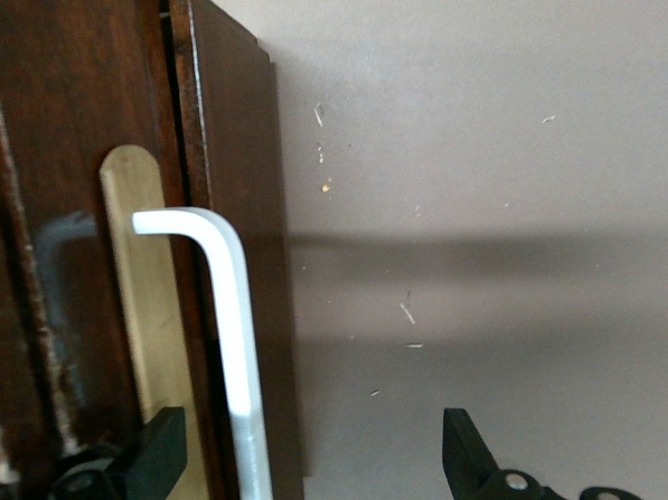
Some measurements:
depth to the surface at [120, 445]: 5.3 inches
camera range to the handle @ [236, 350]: 5.4 inches
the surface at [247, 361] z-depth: 5.4 inches
